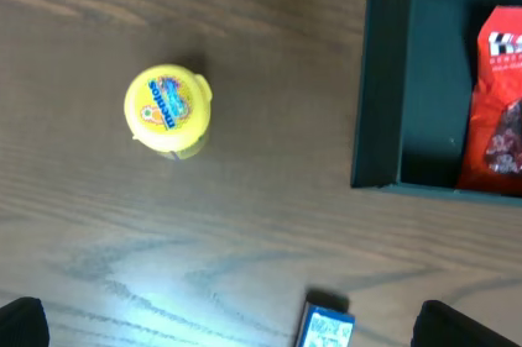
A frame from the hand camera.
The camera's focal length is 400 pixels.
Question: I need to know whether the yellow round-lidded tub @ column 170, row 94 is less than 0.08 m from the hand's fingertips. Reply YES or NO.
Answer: NO

